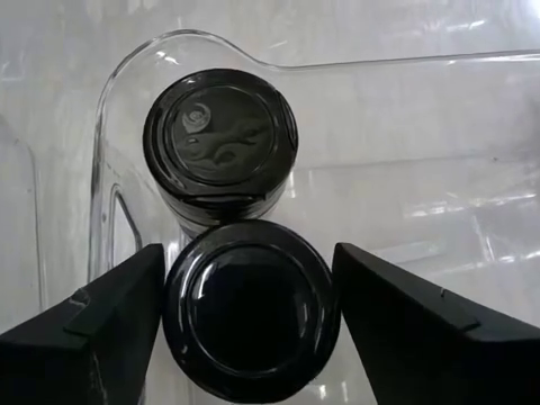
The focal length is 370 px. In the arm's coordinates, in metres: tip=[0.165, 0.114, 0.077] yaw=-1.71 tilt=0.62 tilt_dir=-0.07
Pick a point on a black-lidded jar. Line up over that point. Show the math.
Black-lidded jar: at (248, 295)
Where the gripper would land: (258, 265)
Error right in the image ≈ -0.004 m
Error up in the image ≈ -0.009 m
Image right, in the arm's axes = (cos(yaw), sin(yaw)) = (cos(-1.71), sin(-1.71)) = (-0.139, -0.990)
Image up, in the arm's axes = (-sin(yaw), cos(yaw)) = (0.990, -0.139)
Move = error right · image right + error up · image up = -0.004 · (-0.139, -0.990) + (-0.009) · (0.990, -0.139) = (-0.008, 0.005) m
Target = tip + move = (0.165, 0.114) + (-0.008, 0.005) = (0.157, 0.119) m
Length of the move = √((-0.008)² + 0.005²) = 0.009 m
Already lined up (within 0.02 m)? 0.009 < 0.02, so yes
